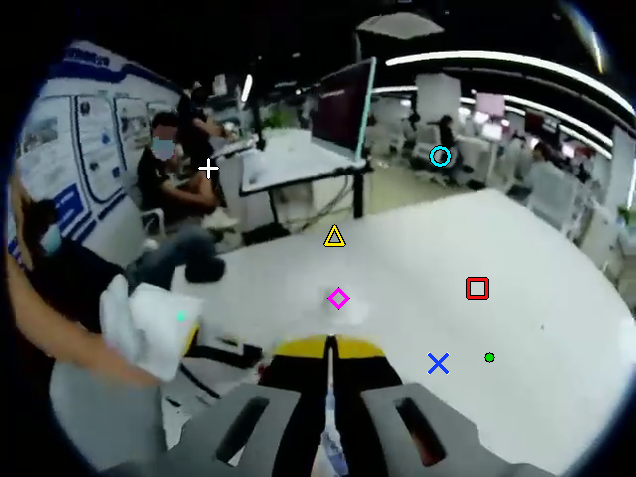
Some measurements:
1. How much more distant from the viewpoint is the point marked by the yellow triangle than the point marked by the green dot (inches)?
11
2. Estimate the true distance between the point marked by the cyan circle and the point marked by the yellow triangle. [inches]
107
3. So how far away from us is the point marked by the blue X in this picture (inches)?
9
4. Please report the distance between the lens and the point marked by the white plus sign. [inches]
56
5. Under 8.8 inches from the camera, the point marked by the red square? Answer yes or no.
no
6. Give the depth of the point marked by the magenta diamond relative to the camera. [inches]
13
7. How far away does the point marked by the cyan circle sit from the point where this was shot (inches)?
95
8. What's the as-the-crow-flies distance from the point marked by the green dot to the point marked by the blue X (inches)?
4
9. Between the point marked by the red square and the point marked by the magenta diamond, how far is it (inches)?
10
